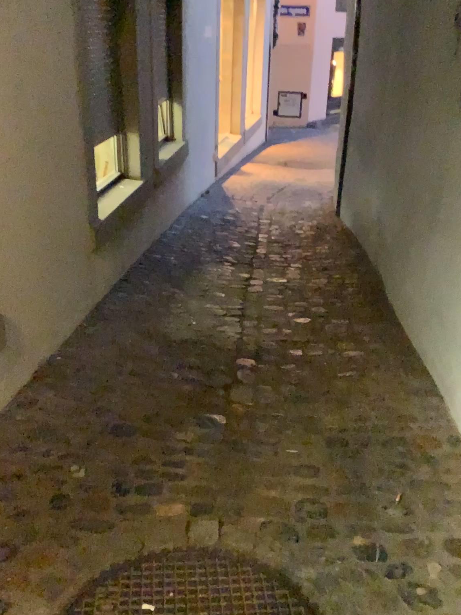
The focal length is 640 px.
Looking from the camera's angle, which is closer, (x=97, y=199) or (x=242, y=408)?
(x=242, y=408)

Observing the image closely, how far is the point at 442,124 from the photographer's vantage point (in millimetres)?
2890

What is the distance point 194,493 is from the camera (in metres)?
2.11

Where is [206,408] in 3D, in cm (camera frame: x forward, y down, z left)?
(258, 41, 10)

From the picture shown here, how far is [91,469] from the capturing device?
2183 millimetres

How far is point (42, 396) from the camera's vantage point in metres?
2.57

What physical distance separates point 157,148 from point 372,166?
1.56 metres

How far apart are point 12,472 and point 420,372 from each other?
1.76 meters

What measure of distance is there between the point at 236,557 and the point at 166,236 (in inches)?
131

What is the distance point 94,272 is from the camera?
3.46m

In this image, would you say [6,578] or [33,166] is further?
[33,166]

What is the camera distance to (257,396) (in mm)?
2683

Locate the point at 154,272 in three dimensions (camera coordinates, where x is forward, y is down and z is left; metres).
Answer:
(4.10, -0.22, 0.48)

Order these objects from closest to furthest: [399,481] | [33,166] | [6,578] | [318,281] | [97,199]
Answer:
[6,578] → [399,481] → [33,166] → [97,199] → [318,281]

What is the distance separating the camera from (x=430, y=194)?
3020 millimetres

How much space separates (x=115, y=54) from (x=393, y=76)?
173cm

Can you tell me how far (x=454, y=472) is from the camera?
219 cm

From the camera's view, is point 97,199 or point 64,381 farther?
point 97,199

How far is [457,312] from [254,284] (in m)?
1.63

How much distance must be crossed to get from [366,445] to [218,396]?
2.11 feet

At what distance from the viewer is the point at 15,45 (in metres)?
2.30

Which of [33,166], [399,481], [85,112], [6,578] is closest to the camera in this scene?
[6,578]

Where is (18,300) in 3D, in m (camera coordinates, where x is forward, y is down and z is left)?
(2.51, -0.03, 0.83)
